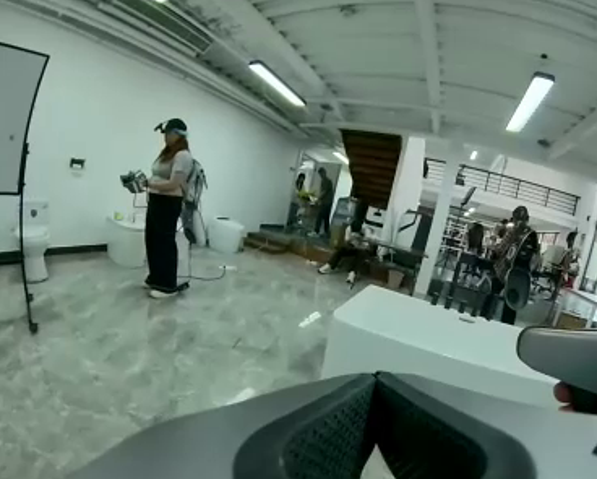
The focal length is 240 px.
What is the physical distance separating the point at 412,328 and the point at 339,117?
425.4cm

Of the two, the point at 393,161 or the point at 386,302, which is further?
the point at 393,161

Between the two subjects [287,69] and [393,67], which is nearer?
[393,67]

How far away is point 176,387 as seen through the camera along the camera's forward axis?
1.259 m

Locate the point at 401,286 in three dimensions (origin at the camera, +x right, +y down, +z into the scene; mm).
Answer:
(1710, 804, 3837)

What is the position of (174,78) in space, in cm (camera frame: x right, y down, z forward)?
(-187.4, -223.0, 321.3)

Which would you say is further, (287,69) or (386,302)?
(287,69)

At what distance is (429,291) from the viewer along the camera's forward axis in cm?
367.2

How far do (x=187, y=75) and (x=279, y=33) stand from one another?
1.556m

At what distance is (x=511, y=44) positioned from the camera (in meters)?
1.341

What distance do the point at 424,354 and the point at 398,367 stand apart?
14.5 centimetres

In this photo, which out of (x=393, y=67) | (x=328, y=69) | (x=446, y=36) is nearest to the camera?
(x=446, y=36)

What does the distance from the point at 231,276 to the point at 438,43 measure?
139.46 inches

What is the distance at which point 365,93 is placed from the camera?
3.444 m

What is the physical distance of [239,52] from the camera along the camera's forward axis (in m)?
2.920

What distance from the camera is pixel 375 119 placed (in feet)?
13.925

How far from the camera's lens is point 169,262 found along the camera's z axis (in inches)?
90.53

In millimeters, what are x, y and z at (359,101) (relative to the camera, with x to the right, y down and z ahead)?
(838, -2177, 3511)

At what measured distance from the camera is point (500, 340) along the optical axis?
3.321 ft

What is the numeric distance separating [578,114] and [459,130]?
6.418ft

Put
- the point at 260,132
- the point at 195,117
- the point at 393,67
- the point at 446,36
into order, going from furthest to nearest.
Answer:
the point at 260,132
the point at 195,117
the point at 393,67
the point at 446,36

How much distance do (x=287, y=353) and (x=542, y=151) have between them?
15.468 ft

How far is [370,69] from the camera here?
108.65 inches
